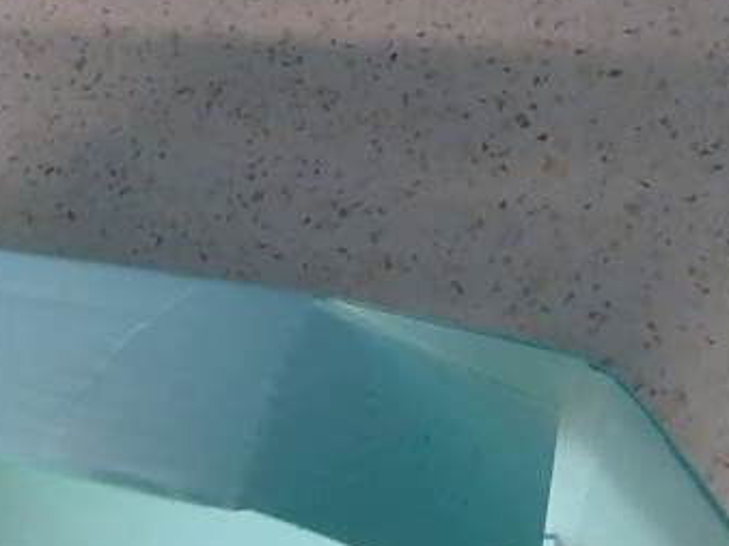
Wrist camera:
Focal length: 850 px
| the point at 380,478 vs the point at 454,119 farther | point at 454,119 |
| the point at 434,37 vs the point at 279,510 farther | point at 434,37 |
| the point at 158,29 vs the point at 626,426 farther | point at 158,29 |
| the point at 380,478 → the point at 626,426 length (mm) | 43 |
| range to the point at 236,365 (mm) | 132 |
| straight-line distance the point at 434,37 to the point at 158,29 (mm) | 96 |
